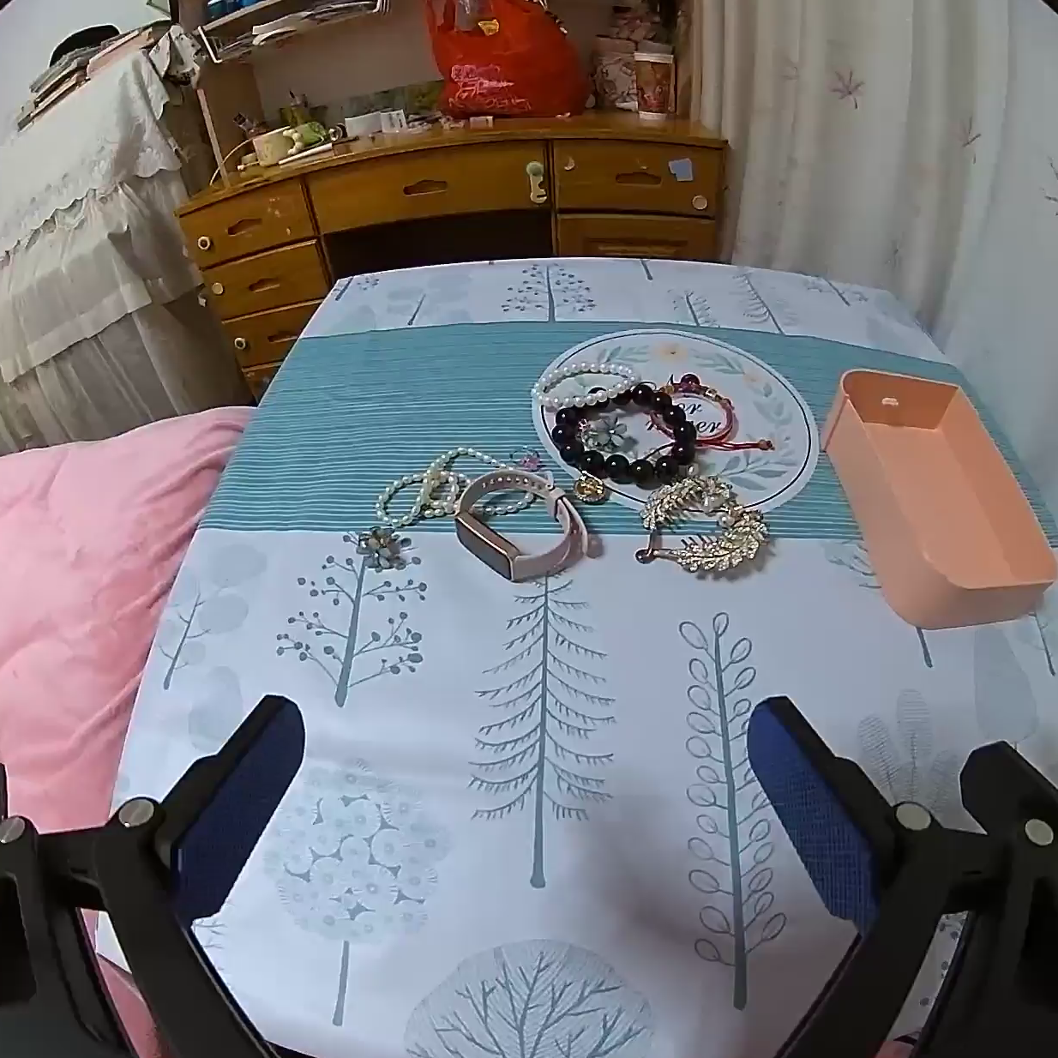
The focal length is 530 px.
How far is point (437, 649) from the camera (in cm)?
25.4
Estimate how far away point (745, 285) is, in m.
0.455
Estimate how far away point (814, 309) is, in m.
0.428
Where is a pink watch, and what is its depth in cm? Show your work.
Pixel: (482, 541)
Endpoints: (479, 557), (564, 494)
Size in pixels = sqrt((564 - 479)**2 + (557 - 494)**2) = 106 px
Actual size ~ 5.7 cm
Distance from the camera = focal length * actual size / size in pixels = 530 * 5.7 / 106 = 28.5 cm
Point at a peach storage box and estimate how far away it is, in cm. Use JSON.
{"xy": [953, 538], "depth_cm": 26.3}
